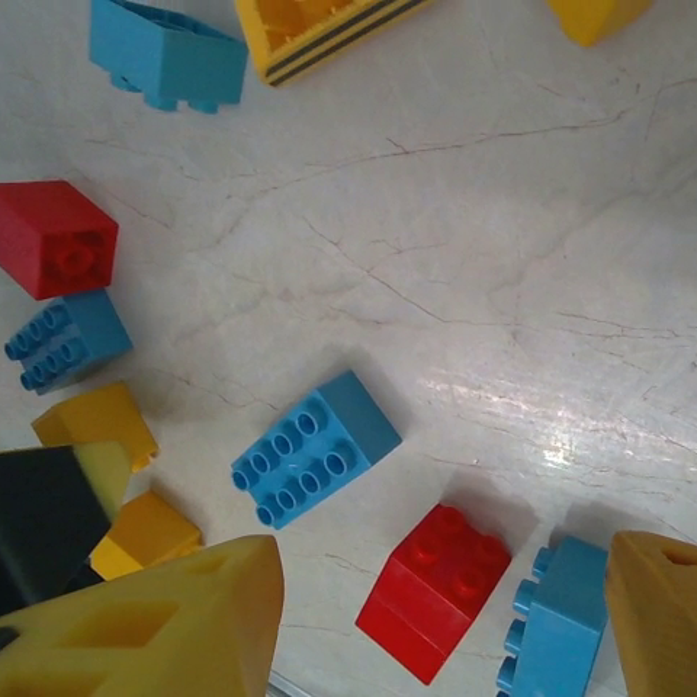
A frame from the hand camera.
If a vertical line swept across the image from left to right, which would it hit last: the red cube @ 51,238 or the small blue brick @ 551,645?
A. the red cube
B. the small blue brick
B. the small blue brick

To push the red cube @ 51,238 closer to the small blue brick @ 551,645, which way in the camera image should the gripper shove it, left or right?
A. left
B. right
B. right

